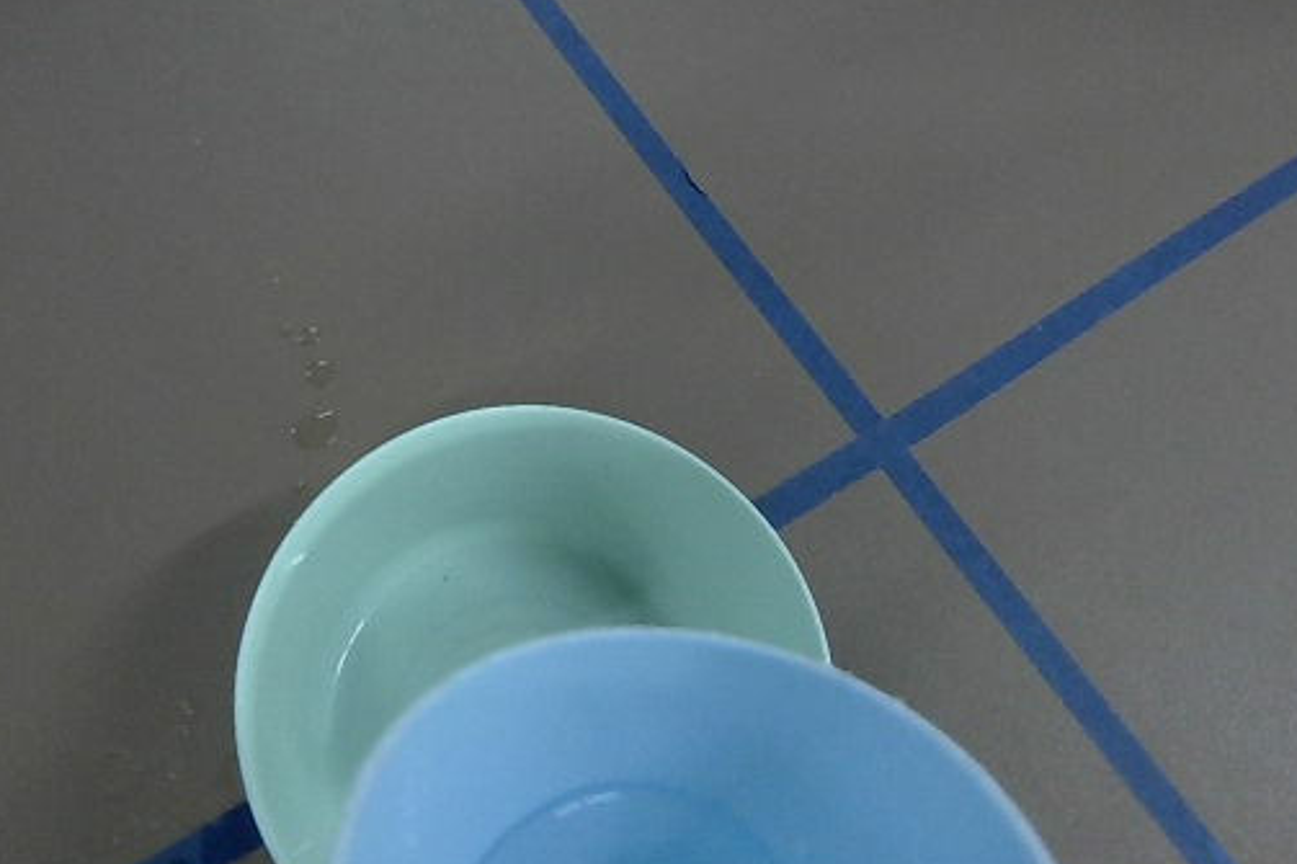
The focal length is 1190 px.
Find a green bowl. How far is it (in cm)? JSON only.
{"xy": [486, 532], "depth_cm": 28.1}
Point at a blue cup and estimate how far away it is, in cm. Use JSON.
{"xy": [617, 811], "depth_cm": 17.4}
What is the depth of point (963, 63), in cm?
38.9
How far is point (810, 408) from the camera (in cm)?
32.4
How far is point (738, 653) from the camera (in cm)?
16.6
